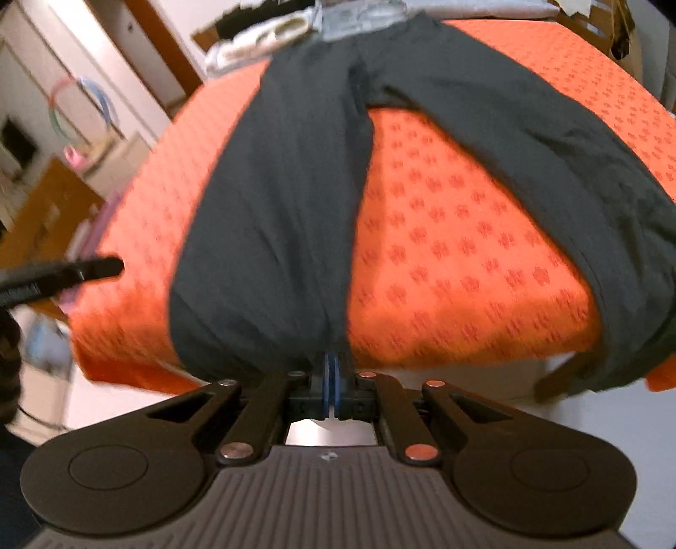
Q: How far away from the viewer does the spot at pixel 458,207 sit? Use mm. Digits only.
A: 204
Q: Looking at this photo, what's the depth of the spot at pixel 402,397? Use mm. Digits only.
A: 83
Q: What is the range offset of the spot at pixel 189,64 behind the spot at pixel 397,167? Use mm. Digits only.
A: 2365
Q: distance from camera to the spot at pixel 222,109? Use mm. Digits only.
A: 438
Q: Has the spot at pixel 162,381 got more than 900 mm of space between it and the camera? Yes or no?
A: no
